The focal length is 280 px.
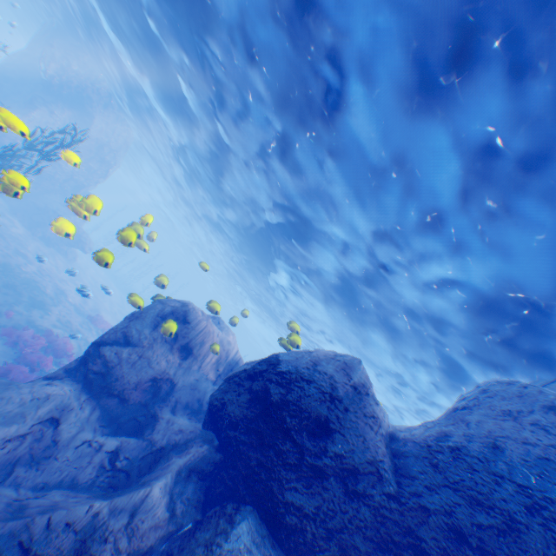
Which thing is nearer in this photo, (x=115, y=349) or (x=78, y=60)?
(x=115, y=349)

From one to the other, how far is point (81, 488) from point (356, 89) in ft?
37.9

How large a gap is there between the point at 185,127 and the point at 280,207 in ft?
28.1

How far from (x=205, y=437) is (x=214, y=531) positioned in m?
2.24

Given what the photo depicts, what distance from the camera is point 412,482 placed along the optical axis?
17.3 ft

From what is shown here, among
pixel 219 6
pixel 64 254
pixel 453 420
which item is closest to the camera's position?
pixel 453 420

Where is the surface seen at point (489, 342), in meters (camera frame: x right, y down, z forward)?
(6.87, 2.10, 9.02)

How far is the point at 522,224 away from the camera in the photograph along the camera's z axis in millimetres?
6055

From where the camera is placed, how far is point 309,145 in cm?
962

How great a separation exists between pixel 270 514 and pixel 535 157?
8.26m

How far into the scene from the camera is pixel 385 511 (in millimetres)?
4934

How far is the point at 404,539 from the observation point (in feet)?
15.7

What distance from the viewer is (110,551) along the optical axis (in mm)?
4805

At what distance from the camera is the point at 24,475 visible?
19.7ft

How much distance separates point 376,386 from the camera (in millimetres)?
20406

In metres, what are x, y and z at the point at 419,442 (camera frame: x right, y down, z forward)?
(2.96, 3.45, 5.83)

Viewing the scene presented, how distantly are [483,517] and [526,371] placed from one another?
593cm

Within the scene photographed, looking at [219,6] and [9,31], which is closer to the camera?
[219,6]

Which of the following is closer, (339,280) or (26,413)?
(26,413)

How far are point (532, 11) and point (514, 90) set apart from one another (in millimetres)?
1037

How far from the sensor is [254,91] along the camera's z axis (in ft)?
33.0

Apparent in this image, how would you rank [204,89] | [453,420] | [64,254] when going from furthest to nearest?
[64,254], [204,89], [453,420]

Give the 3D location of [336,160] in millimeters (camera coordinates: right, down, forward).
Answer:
(1917, -3847, 9086)
